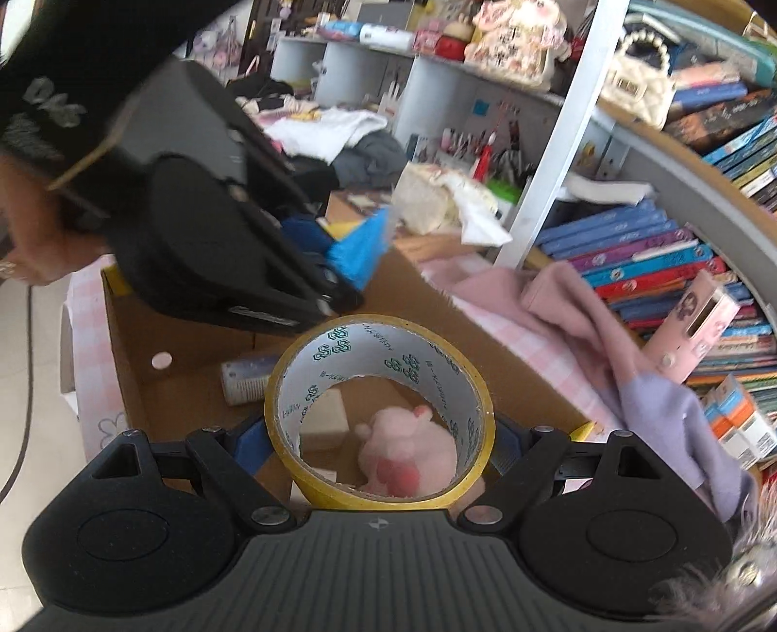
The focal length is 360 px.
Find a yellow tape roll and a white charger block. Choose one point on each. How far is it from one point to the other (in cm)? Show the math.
Yellow tape roll: pixel (360, 345), depth ≈ 14.8 cm
White charger block: pixel (325, 424), depth ≈ 24.4 cm
Difference across the image ≈ 6.8 cm
Depth difference = 24.4 − 14.8 = 9.6 cm
Distance = √(difference across the image² + depth difference²) = √(6.8² + 9.6²) = 11.8 cm
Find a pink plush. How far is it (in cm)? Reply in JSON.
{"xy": [406, 455], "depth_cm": 19.7}
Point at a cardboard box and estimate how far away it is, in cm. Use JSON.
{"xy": [176, 400], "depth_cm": 25.3}
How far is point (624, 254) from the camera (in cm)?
46.7
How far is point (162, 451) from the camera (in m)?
0.076
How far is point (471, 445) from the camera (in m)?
0.118
